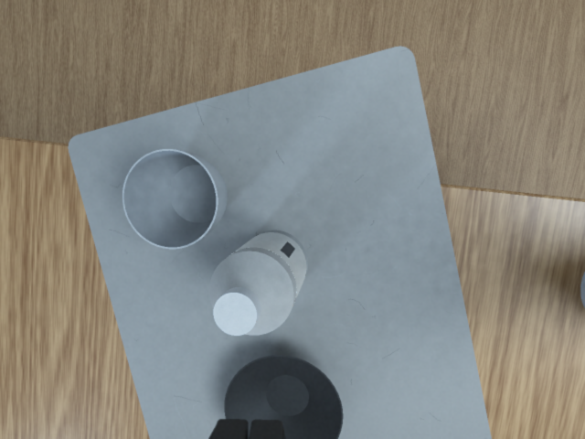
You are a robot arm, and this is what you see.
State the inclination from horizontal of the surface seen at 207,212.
0°
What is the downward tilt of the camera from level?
79°
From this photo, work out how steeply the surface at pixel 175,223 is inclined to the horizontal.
73°
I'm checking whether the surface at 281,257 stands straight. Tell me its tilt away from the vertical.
1°
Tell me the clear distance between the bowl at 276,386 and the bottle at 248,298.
4.9 centimeters
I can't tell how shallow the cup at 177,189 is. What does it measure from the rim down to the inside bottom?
6.7 centimeters
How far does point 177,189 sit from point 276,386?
22.8 centimeters
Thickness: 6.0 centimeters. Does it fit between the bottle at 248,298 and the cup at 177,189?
no
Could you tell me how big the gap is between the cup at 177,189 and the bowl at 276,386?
12.9 centimeters
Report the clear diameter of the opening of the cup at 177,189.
8.3 centimeters
